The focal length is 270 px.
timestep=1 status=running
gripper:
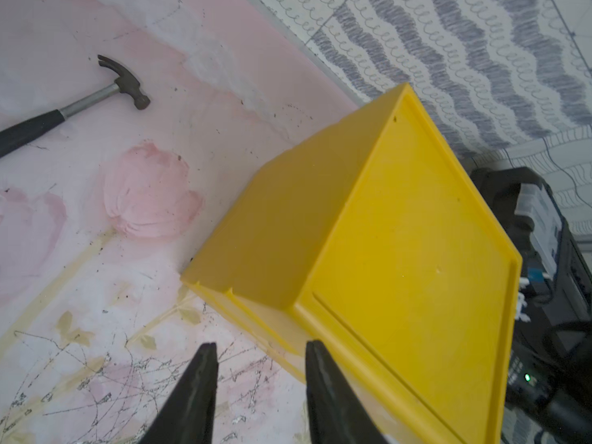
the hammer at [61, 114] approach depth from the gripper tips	9 inches.
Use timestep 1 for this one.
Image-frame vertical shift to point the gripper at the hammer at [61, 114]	Up.
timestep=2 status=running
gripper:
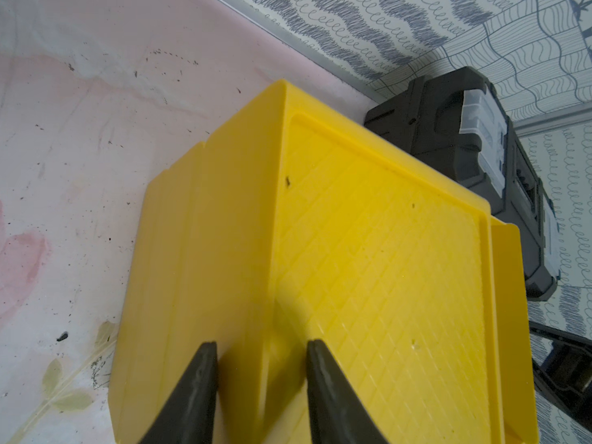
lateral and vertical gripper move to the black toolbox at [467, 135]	Right 10 inches, then up 0 inches.
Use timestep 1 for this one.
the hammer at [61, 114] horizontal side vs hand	Left.
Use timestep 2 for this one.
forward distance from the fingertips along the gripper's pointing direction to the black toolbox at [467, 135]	11 inches.
